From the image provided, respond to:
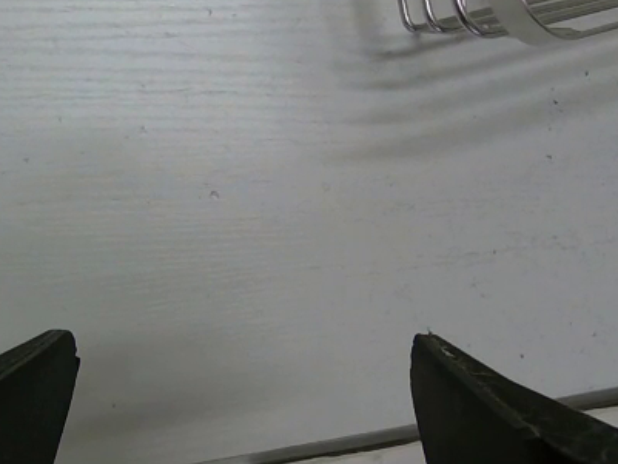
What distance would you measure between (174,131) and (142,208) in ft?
0.12

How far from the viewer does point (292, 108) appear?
0.28 meters

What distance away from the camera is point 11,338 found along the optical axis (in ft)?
0.82

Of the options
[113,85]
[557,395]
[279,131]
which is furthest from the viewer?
[557,395]

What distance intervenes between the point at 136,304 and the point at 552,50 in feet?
0.80

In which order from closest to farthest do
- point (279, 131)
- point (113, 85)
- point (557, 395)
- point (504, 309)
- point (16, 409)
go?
point (16, 409), point (113, 85), point (279, 131), point (504, 309), point (557, 395)

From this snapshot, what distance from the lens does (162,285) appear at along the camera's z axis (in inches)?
10.69

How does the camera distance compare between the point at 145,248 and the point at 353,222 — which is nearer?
the point at 145,248

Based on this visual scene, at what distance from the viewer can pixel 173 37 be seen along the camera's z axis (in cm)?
25.9

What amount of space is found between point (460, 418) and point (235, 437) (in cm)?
20.3

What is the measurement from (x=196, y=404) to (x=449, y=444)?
0.19 m

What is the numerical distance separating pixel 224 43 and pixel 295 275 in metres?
0.11

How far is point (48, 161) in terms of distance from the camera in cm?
24.8

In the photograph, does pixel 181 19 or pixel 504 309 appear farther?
pixel 504 309

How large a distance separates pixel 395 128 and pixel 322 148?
0.04 m

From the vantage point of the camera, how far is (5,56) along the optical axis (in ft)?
0.78

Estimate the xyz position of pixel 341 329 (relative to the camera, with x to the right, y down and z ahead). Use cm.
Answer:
(1.6, 4.9, 30.6)

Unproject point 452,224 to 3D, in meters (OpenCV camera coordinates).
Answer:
(0.073, -0.003, 0.320)

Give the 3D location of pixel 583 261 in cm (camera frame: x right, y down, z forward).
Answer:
(15.4, 1.7, 35.3)

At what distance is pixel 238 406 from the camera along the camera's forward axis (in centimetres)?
29.2

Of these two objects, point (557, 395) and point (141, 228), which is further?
point (557, 395)

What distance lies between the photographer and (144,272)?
26.8cm

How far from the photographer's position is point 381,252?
0.31m
